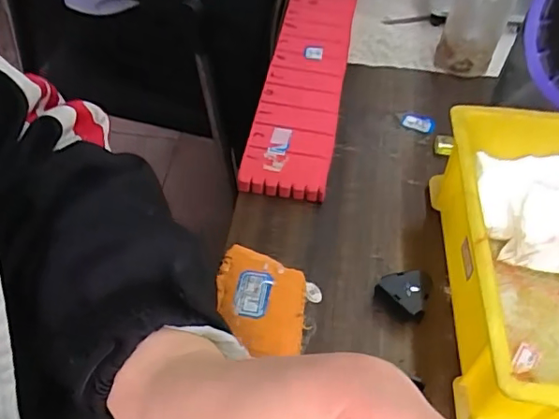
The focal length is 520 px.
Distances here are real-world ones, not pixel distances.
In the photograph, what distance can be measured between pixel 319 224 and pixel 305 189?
32mm

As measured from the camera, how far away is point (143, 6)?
783mm

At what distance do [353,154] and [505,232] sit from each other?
151mm

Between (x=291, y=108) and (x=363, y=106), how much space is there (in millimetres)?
81

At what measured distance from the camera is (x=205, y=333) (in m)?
0.202

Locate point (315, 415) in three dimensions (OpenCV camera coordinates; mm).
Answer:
(10, 57, 135)

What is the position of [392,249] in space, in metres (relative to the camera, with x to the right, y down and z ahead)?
(0.088, 0.035, 0.414)

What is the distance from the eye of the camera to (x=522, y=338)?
1.159 ft

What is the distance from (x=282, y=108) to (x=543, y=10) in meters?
0.232

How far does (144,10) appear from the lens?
2.589 feet

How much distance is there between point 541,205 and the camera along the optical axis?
0.394 metres

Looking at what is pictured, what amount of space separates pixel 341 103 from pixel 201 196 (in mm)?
509

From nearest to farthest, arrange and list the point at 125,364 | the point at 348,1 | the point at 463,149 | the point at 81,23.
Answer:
the point at 125,364 → the point at 463,149 → the point at 348,1 → the point at 81,23

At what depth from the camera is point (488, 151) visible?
1.423ft

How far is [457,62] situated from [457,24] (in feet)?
0.115

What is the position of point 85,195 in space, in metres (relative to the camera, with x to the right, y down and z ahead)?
(-0.095, -0.005, 0.258)

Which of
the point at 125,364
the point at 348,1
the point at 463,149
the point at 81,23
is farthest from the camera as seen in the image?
the point at 81,23

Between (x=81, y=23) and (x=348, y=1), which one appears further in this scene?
(x=81, y=23)

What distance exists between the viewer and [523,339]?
0.353m

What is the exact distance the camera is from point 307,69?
567 millimetres

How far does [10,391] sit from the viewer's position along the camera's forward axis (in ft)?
0.683

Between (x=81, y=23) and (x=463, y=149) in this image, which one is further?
(x=81, y=23)
